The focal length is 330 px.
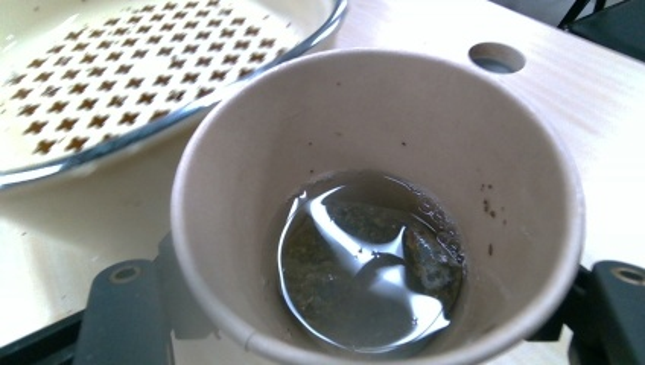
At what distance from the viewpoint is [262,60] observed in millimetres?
137

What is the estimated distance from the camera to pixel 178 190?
0.229 feet

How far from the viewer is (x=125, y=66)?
13.8 cm

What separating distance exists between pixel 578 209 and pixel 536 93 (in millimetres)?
258

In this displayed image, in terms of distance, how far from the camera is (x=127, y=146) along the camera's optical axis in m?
0.076

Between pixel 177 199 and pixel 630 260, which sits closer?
pixel 177 199

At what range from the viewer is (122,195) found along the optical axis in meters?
0.086

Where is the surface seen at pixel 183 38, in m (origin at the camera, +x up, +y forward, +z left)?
(0.065, 0.149, 0.063)

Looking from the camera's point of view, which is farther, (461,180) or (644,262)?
(644,262)

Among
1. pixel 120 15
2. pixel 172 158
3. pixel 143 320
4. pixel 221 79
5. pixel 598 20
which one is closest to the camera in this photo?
pixel 143 320

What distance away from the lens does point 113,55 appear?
14.4cm

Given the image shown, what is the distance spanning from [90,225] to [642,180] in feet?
1.013

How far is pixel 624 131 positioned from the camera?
0.803 feet

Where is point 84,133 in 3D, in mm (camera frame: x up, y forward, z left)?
(17, 115, 83)

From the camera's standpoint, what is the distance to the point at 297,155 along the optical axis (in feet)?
0.383

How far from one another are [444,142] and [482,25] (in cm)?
30.3

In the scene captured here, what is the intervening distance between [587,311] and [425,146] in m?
0.062

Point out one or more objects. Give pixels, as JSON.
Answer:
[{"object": "paper cup", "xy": [376, 206]}]
